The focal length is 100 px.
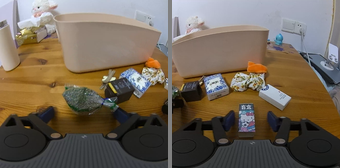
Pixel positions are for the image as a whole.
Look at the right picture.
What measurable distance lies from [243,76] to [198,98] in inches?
4.33

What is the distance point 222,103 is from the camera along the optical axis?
179 millimetres

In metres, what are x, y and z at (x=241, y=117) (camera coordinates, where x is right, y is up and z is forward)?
(-0.020, -0.047, 0.131)

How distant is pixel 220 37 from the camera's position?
18.1cm

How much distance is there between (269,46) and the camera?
0.482 metres

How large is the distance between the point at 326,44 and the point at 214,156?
83.3 cm

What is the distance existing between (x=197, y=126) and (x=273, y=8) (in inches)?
25.22

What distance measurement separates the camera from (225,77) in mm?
244

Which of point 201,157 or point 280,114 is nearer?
point 201,157

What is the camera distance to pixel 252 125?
12.2cm

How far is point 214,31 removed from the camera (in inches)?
12.66

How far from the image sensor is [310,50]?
0.598 meters

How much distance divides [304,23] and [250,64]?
0.545 m

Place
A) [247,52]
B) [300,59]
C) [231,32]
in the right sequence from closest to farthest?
[231,32] < [247,52] < [300,59]

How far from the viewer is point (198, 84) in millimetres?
178

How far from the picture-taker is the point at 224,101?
18.3 cm

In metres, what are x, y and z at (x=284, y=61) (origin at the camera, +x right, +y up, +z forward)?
(0.106, 0.083, 0.339)

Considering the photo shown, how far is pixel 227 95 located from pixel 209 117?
0.205 feet

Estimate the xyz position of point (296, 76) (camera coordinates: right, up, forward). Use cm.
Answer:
(11.8, 2.3, 26.7)

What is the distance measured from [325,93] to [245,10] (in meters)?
0.585

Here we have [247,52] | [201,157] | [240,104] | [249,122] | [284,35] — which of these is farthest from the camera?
[284,35]

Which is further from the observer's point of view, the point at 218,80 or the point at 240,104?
the point at 218,80

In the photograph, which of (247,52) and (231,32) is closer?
(231,32)
